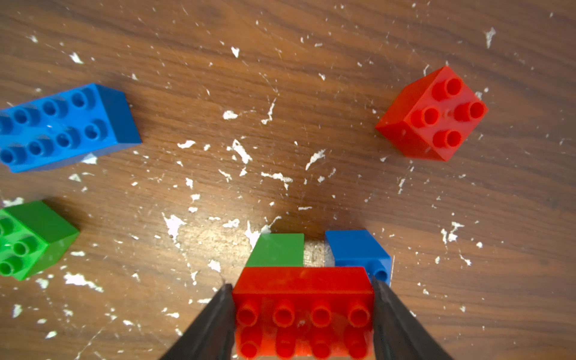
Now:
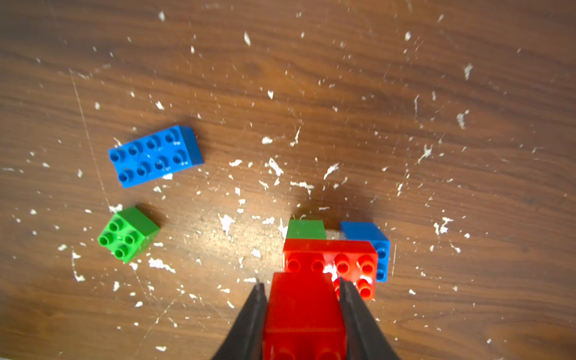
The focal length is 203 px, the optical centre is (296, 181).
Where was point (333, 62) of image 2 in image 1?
[320, 12]
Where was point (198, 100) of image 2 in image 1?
[132, 54]
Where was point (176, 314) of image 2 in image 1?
[104, 347]
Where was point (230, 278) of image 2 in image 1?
[180, 299]
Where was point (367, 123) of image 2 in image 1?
[363, 98]
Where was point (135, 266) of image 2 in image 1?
[44, 284]
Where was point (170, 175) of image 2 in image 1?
[93, 159]
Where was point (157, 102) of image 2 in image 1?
[73, 53]
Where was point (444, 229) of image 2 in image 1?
[452, 236]
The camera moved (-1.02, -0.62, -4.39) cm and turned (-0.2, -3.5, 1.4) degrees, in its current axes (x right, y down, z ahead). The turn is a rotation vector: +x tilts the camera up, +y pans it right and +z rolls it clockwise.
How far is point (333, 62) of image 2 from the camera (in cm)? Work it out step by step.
Match in image 1: (320, 12)
Lens distortion: small, but non-square pixels can throw off triangulation
Depth by eye ~ 16.8 cm
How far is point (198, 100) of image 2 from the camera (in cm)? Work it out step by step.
Match in image 1: (132, 54)
Lens distortion: small, but non-square pixels can throw off triangulation
Depth by eye ~ 17.5 cm
